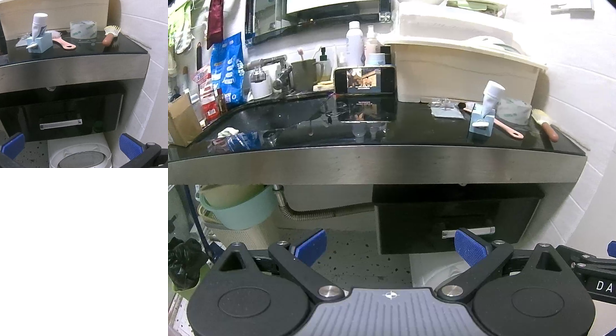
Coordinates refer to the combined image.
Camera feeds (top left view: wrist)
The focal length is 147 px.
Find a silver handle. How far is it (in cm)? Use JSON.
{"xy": [60, 124], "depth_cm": 49.1}
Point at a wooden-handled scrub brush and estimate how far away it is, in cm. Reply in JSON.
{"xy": [110, 35], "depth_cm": 34.4}
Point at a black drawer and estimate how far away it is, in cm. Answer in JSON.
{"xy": [59, 112], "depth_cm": 48.9}
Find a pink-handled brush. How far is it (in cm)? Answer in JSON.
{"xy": [64, 44], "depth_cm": 34.5}
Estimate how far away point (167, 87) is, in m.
0.278
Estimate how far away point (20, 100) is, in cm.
48.2
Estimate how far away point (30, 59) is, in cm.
29.8
